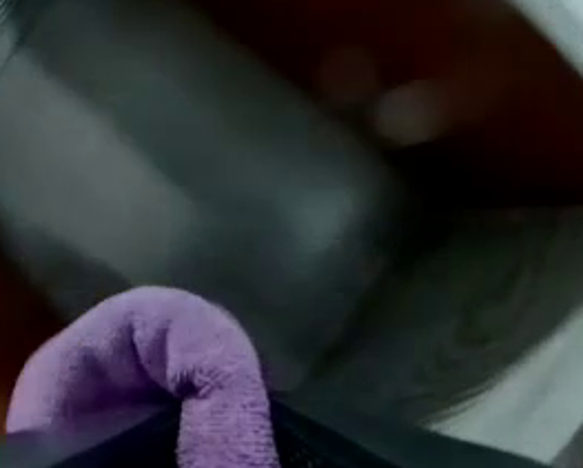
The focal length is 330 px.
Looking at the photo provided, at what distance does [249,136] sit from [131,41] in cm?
10.2

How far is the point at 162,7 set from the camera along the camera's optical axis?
177mm

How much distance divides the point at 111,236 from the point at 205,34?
14.0 cm

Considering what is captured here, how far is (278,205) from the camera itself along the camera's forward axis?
0.192 m

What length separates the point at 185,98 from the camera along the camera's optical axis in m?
0.186

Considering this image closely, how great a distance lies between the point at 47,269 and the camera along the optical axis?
187 mm

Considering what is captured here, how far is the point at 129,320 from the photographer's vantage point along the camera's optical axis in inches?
3.72

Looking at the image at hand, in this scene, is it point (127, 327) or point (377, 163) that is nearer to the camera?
point (127, 327)

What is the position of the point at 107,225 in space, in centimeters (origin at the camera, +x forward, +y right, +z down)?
(18.8, -11.4, -0.5)

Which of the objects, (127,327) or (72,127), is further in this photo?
(72,127)

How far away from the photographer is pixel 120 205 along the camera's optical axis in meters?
0.188

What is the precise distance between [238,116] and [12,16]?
18.1cm

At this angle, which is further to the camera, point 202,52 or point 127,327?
point 202,52

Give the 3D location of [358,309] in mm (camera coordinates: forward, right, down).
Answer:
(196, 40, 44)

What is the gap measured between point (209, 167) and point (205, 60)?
0.220 feet

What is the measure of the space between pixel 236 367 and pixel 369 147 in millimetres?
148

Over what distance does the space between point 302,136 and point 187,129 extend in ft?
0.227

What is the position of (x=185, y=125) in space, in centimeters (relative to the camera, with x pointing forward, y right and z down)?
(18.7, -6.3, -6.6)

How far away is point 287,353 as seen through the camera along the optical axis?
0.197m

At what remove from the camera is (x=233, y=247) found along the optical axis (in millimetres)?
192

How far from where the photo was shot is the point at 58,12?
17.3cm
